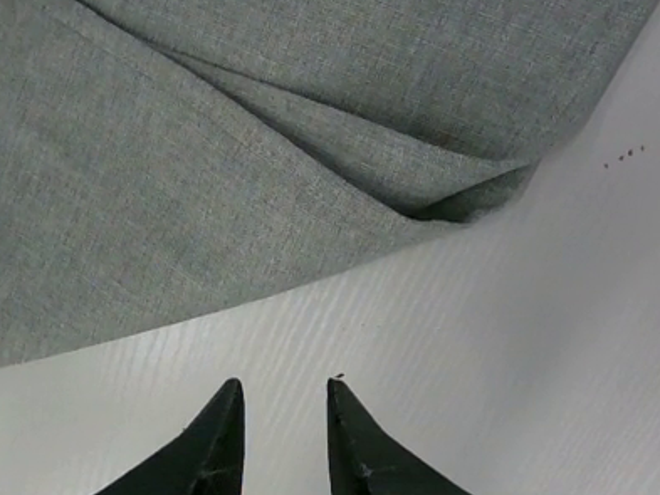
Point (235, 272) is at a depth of 27.0 centimetres.
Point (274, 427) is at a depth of 28.2 centimetres.
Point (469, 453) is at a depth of 26.7 centimetres.
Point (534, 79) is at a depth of 23.4 centimetres.
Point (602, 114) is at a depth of 23.3 centimetres.
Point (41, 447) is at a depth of 31.1 centimetres.
